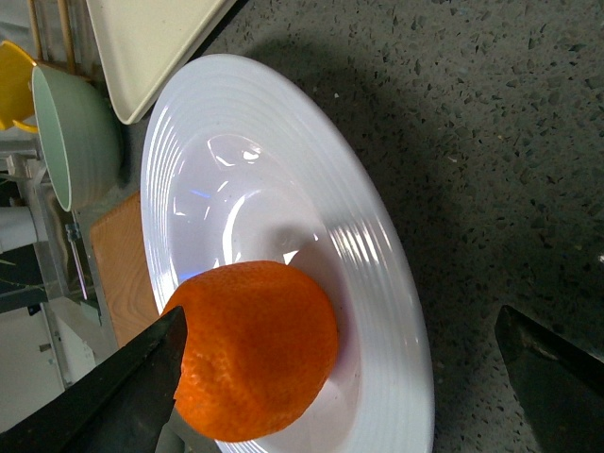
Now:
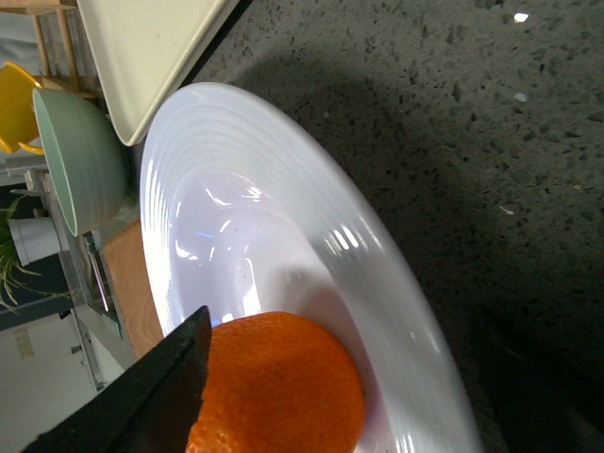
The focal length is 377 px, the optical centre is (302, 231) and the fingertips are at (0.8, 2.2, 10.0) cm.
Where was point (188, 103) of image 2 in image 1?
[199, 72]
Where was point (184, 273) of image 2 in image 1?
[179, 229]
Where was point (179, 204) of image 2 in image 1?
[181, 165]
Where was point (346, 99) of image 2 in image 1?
[332, 76]
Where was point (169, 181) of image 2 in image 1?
[173, 144]
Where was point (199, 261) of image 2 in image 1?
[194, 219]
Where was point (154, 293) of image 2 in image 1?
[147, 253]
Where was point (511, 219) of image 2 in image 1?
[455, 166]
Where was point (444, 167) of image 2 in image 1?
[407, 128]
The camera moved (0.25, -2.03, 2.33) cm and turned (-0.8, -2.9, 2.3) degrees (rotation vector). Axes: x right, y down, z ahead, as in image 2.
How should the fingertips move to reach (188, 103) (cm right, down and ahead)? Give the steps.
Match in image 1: (199, 72)
Lens distortion: small
Without the rotation = (199, 72) rotated by (0.8, 2.9, -2.3) degrees = (212, 72)
Disparity in y = 72 - 103 = -31 px
Pixels from centre = 72 - 231 = -159 px
Depth = (focal length × move down - pixels from centre × move ahead) / disparity = (377 × (-2.03) - (-159) × 2.33) / (-31) = (-765.31 - (-370.47)) / (-31) = -394.84 / (-31) = 12.7 cm
Right of the camera = (x - centre x) × depth / focal length = (188 - 302) × 12.7 / 377 = -3.8 cm
Down from the camera = (y - centre y) × depth / focal length = (103 - 231) × 12.7 / 377 = -4.3 cm
From the fingertips = (right, down, depth) - fingertips = (-3.8, -4.3, 12.7) - (0.8, 2.2, 10.0) = (-4.6, -6.5, 2.7) cm
Would closing now pinch that exact spot? no
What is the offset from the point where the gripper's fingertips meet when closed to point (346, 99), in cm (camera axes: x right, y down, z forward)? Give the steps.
Match in image 1: (332, 76)
Lens distortion: small
Without the rotation = (332, 76) rotated by (0.8, 2.9, -2.3) degrees = (345, 68)
Disparity in y = 68 - 99 = -31 px
Pixels from centre = 68 - 231 = -163 px
Depth = (focal length × move down - pixels from centre × move ahead) / disparity = (377 × (-2.03) - (-163) × 2.33) / (-31) = (-765.31 - (-379.79)) / (-31) = -385.52 / (-31) = 12.4 cm
Right of the camera = (x - centre x) × depth / focal length = (346 - 302) × 12.4 / 377 = 1.4 cm
Down from the camera = (y - centre y) × depth / focal length = (99 - 231) × 12.4 / 377 = -4.3 cm
From the fingertips = (right, down, depth) - fingertips = (1.4, -4.3, 12.4) - (0.8, 2.2, 10.0) = (0.6, -6.5, 2.4) cm
Would closing now pinch that exact spot? no
